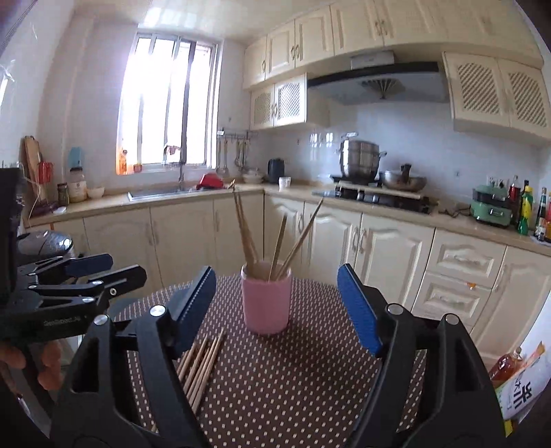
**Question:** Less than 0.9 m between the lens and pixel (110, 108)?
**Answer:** no

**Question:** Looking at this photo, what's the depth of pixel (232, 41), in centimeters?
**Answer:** 166 cm

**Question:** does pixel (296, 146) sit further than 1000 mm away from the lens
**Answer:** yes

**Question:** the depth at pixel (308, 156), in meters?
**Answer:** 1.96 m

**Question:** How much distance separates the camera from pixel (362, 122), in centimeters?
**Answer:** 150 cm

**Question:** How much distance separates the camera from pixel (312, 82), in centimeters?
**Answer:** 123 cm

